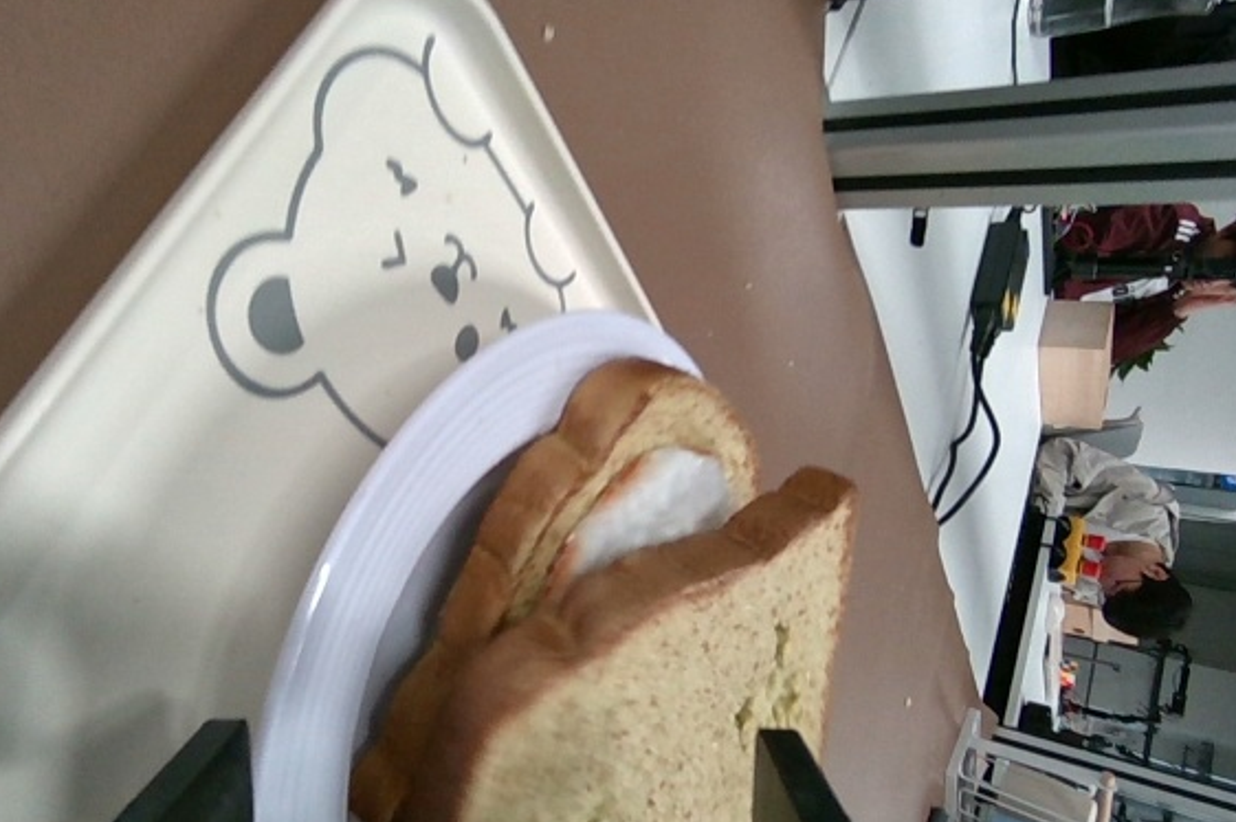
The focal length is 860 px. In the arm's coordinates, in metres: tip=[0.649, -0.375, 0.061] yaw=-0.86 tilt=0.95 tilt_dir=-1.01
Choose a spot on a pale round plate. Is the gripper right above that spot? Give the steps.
Pale round plate: pixel (322, 728)
Spot straight below the gripper: (445, 748)
Gap right in the picture ≈ -0.015 m
Gap up in the picture ≈ 0.006 m
Picture right, in the arm's axes = (cos(yaw), sin(yaw)) = (cos(-0.86), sin(-0.86)) = (0.652, -0.758)
Picture up, in the arm's axes = (-sin(yaw), cos(yaw)) = (0.758, 0.652)
Move = gap right * picture right + gap up * picture up = -0.015 * (0.652, -0.758) + 0.006 * (0.758, 0.652) = (-0.005, 0.015) m
Target = tip + move = (0.649, -0.375) + (-0.005, 0.015) = (0.644, -0.360) m
Length of the move = sqrt((-0.005)^2 + 0.015^2) = 0.016 m
Lined up (within 0.02 m)? 0.016 < 0.02, so yes
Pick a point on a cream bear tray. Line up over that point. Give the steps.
Cream bear tray: pixel (115, 530)
Spot straight below the gripper: (445, 748)
Gap right in the picture ≈ -0.035 m
Gap up in the picture ≈ 0.048 m
Picture right, in the arm's axes = (cos(yaw), sin(yaw)) = (cos(-0.86), sin(-0.86)) = (0.652, -0.758)
Picture up, in the arm's axes = (-sin(yaw), cos(yaw)) = (0.758, 0.652)
Move = gap right * picture right + gap up * picture up = -0.035 * (0.652, -0.758) + 0.048 * (0.758, 0.652) = (0.014, 0.058) m
Target = tip + move = (0.649, -0.375) + (0.014, 0.058) = (0.663, -0.317) m
Length of the move = sqrt(0.014^2 + 0.058^2) = 0.060 m
Lined up already (within 0.02 m)? 0.060 >= 0.02, so no
